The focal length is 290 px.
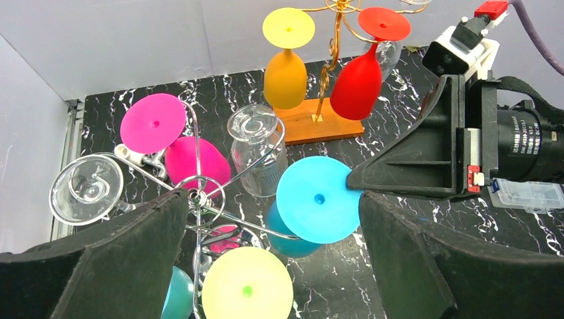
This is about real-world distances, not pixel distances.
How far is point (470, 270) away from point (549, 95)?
911 mm

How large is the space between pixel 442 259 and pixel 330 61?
2.792 ft

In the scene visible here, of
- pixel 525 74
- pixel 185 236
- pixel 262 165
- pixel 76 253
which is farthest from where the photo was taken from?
pixel 525 74

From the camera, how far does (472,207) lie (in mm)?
641

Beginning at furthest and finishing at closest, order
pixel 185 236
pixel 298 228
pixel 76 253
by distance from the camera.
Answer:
pixel 185 236
pixel 298 228
pixel 76 253

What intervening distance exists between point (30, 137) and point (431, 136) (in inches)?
29.93

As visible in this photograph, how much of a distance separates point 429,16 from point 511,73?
0.272m

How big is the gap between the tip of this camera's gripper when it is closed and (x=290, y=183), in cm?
9.7

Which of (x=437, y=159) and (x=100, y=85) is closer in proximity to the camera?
(x=437, y=159)

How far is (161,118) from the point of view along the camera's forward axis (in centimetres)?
31.6

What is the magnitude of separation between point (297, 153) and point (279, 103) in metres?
0.186

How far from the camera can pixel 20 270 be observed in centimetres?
5.3

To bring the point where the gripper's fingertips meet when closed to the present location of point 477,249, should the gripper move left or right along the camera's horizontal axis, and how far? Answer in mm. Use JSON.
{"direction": "right", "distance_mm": 54}

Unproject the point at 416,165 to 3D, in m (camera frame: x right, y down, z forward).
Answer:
(0.113, 0.002, 0.233)

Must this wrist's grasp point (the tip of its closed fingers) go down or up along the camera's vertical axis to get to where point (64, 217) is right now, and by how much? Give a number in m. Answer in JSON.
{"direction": "down", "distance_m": 0.032}

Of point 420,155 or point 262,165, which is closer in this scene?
point 420,155

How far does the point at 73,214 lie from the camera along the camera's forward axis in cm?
26.0

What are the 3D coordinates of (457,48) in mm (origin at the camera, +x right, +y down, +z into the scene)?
(160, -101, 251)

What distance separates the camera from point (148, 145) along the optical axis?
0.303m

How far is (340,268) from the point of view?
571mm

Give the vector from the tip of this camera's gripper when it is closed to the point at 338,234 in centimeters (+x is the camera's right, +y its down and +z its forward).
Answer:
(5.2, 4.0, 8.1)

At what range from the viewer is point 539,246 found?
23.79 inches

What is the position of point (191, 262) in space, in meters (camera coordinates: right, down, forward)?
(-0.169, 0.198, 0.567)

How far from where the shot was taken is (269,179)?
37.3 centimetres

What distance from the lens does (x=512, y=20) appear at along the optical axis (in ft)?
2.474

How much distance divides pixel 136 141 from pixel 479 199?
2.340 ft

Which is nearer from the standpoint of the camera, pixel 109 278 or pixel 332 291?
pixel 109 278
